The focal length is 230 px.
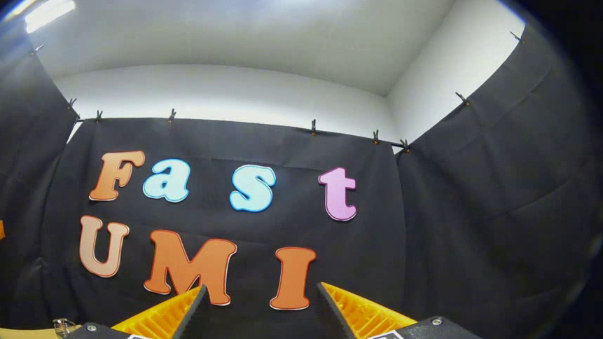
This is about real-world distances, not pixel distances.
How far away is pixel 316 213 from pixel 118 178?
0.992m

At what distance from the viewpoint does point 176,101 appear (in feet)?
5.845

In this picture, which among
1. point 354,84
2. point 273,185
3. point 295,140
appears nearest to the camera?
point 273,185

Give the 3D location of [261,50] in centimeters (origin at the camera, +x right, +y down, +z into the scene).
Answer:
(-33.0, -136.3, 191.8)

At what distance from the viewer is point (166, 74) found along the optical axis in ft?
6.106

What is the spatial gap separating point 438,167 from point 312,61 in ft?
5.680

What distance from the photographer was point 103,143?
926 millimetres

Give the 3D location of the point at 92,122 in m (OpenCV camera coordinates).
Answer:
(-1.359, -0.414, 0.979)

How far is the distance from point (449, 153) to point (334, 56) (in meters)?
1.600

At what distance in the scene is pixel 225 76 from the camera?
2028 mm

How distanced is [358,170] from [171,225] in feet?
3.044

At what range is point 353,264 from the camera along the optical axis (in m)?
0.862

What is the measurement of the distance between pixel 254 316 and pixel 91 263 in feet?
2.558

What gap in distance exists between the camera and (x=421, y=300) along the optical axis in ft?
2.321

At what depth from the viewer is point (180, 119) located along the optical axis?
3.638 ft

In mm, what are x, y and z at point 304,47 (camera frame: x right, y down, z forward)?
(86, -1320, 1859)

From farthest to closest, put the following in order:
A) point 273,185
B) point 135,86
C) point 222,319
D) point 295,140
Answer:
point 135,86 → point 295,140 → point 273,185 → point 222,319

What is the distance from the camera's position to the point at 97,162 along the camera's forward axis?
0.853 m

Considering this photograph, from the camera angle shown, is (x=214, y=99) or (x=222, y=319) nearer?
(x=222, y=319)

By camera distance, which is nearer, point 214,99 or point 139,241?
point 139,241

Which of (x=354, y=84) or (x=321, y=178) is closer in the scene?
(x=321, y=178)

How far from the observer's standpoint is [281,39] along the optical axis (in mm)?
1760

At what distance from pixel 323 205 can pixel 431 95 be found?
1.425 m
